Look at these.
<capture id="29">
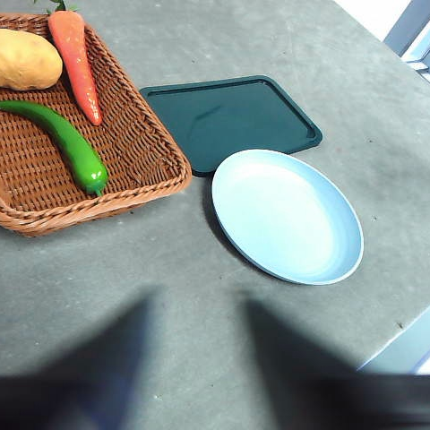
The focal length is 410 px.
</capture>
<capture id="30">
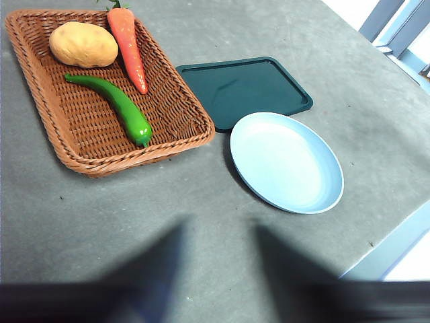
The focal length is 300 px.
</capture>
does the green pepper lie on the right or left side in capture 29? left
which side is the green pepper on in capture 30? left
